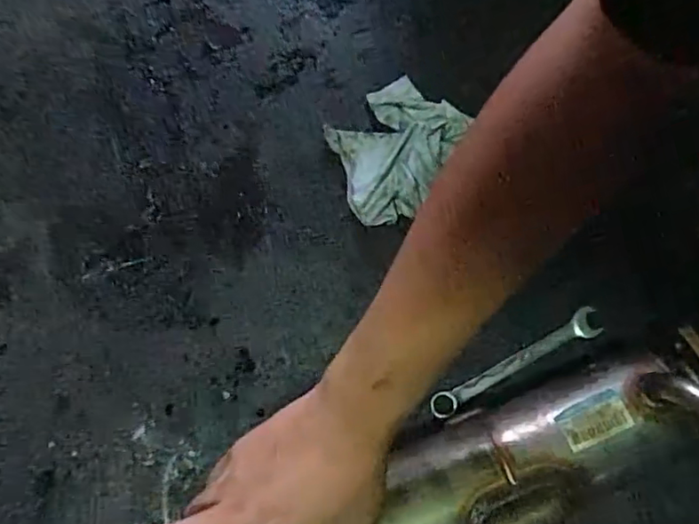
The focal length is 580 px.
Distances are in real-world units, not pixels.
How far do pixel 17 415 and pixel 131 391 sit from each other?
91mm

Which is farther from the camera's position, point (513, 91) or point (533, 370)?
point (533, 370)

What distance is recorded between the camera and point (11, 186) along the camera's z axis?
55.6 cm

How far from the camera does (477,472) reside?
38.6 cm

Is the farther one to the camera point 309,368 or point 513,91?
point 309,368

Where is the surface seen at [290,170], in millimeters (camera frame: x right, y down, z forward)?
(-55, -87, 554)

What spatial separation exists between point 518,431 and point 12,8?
23.60 inches

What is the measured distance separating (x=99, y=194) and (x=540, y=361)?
0.43m

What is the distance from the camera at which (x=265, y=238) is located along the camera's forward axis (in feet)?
1.78

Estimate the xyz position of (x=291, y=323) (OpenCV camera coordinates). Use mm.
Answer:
(-50, 54, 515)

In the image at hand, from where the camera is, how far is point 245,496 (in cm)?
33.0

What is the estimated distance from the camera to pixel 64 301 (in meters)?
0.53

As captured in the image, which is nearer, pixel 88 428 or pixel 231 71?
pixel 88 428

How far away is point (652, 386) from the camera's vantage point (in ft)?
1.30

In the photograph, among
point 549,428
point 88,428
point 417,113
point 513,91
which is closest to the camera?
point 513,91

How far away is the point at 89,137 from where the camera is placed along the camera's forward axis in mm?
567

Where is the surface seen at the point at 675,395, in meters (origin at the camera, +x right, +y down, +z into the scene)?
(0.226, 0.093, 0.387)

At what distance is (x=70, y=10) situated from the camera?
0.59 meters

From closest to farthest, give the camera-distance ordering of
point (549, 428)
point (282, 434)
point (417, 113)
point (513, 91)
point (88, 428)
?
point (513, 91), point (282, 434), point (549, 428), point (88, 428), point (417, 113)

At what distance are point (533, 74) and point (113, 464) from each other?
0.43 meters

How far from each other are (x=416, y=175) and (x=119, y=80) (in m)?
0.31

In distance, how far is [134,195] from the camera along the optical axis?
0.55m

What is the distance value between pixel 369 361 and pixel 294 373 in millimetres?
183
